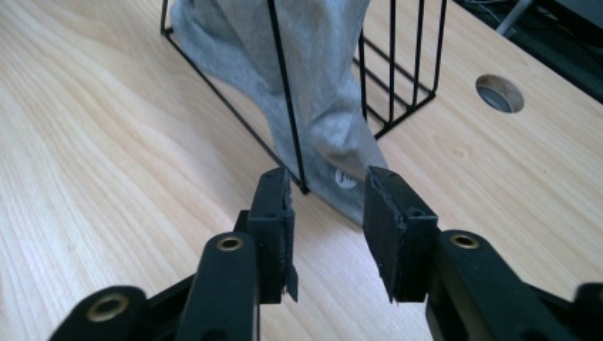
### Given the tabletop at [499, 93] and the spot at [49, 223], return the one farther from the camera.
the tabletop at [499, 93]

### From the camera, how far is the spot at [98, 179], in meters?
0.197 m

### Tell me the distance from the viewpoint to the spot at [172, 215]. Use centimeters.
19.3 cm

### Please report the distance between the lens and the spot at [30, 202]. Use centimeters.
18.3 cm

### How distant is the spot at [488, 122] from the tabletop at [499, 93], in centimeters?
6.7 cm

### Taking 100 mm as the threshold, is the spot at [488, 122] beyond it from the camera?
yes

